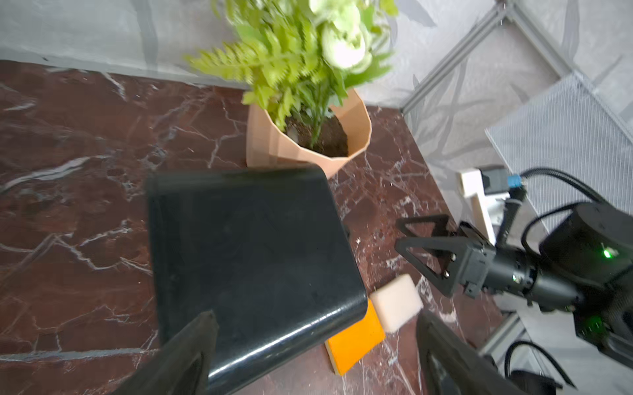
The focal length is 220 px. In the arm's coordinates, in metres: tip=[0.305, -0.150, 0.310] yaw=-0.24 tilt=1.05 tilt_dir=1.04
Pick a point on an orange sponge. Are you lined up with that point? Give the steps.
Orange sponge: pixel (348, 346)
Spot straight below the gripper: (253, 326)
Offset right in the picture ≈ 0.203 m
Offset up in the picture ≈ -0.025 m
Picture right, in the arm's axes = (cos(yaw), sin(yaw)) = (cos(-0.24), sin(-0.24)) = (0.971, -0.238)
Picture up, in the arm's axes = (-sin(yaw), cos(yaw)) = (0.238, 0.971)
Move = offset right × picture right + offset up × picture up = 0.203 × (0.971, -0.238) + (-0.025) × (0.238, 0.971) = (0.191, -0.073) m
Target = tip + move = (0.305, -0.150) + (0.191, -0.073) = (0.496, -0.223) m
Length of the move = √(0.191² + (-0.073)²) = 0.204 m
Lined up (within 0.02 m)? 0.204 ≥ 0.02, so no
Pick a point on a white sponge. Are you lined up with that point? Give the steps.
White sponge: pixel (396, 301)
Spot straight below the gripper: (253, 326)
Offset right in the picture ≈ 0.322 m
Offset up in the picture ≈ 0.047 m
Picture right, in the arm's axes = (cos(yaw), sin(yaw)) = (cos(-0.24), sin(-0.24)) = (0.971, -0.238)
Picture up, in the arm's axes = (-sin(yaw), cos(yaw)) = (0.238, 0.971)
Move = offset right × picture right + offset up × picture up = 0.322 × (0.971, -0.238) + 0.047 × (0.238, 0.971) = (0.324, -0.031) m
Target = tip + move = (0.305, -0.150) + (0.324, -0.031) = (0.629, -0.181) m
Length of the move = √(0.324² + (-0.031)²) = 0.325 m
Lined up (within 0.02 m)? 0.325 ≥ 0.02, so no
